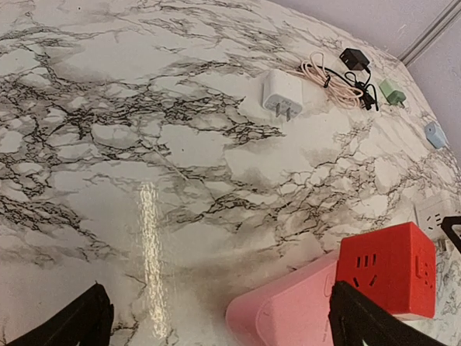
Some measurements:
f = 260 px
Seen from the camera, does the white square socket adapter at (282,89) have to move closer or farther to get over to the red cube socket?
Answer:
closer
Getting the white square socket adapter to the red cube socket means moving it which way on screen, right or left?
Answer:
right
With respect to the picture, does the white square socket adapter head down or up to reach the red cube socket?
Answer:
down
